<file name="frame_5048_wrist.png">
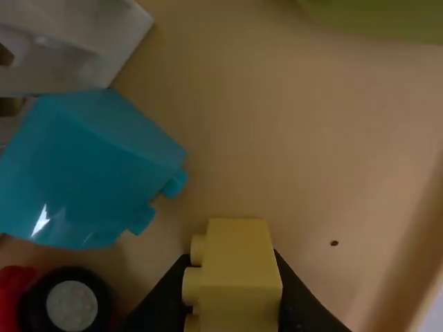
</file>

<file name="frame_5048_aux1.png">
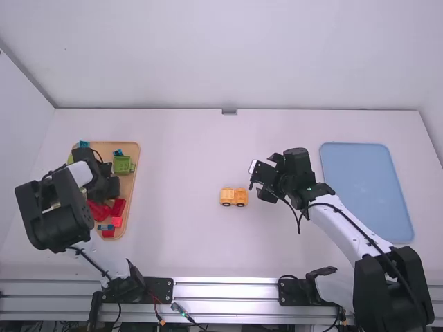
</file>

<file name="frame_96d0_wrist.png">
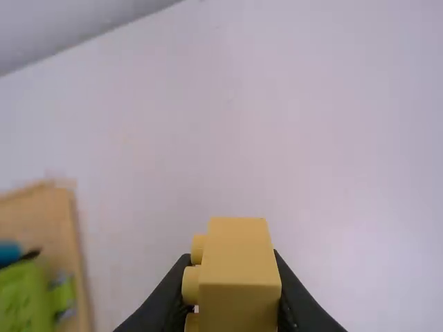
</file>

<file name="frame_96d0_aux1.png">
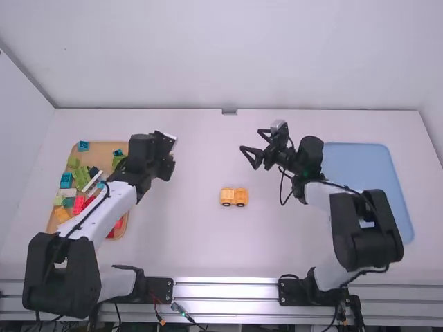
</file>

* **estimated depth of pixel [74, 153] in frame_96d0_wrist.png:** 29.1 cm
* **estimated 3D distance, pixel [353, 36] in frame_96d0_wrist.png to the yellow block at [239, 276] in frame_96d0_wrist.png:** 30.7 cm
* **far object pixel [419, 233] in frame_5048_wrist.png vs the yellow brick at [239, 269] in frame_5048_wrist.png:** pixel [419, 233] in frame_5048_wrist.png
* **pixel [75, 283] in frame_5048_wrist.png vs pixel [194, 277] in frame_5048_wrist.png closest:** pixel [194, 277] in frame_5048_wrist.png
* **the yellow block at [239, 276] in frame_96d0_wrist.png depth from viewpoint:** 6.2 cm
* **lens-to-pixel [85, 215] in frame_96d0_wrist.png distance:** 26.6 cm
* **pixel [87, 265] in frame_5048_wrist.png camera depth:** 10.1 cm
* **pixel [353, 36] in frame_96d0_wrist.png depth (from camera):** 28.5 cm
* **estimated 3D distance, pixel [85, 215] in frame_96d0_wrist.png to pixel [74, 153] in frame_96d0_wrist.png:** 7.3 cm
